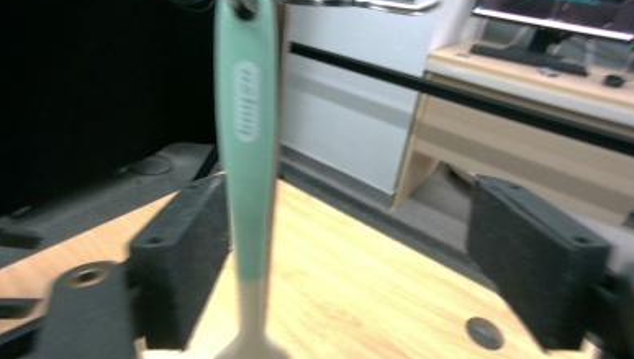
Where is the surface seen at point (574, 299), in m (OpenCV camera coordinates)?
(0.050, 0.023, 0.069)

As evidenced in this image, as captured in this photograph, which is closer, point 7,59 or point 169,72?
point 7,59

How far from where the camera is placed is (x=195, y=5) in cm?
155.2

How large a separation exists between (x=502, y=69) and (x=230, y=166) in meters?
1.403

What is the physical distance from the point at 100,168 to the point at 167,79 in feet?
1.647

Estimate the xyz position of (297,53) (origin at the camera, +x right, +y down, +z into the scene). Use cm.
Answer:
(-7.6, -49.1, 137.5)

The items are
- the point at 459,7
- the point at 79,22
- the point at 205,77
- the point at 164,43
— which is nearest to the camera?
the point at 79,22

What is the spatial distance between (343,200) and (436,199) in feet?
1.628

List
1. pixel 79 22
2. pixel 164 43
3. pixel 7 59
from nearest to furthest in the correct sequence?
pixel 7 59
pixel 79 22
pixel 164 43

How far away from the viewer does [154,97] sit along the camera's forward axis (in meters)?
1.656

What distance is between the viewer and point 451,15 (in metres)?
1.386

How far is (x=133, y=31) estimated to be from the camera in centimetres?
143.5

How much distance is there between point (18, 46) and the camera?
1.154 meters

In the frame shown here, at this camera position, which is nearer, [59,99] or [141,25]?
[59,99]

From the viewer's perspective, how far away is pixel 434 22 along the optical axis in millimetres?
1288

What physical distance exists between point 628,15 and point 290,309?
1.567 metres

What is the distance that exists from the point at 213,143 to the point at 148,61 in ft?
1.934

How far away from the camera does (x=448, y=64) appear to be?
132.4 cm

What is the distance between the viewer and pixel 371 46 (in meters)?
1.474

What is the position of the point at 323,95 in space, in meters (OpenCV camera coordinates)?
(0.033, -0.409, 1.735)

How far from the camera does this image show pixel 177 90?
173.3 centimetres

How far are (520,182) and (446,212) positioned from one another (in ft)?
1.450

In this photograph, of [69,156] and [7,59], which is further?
[69,156]
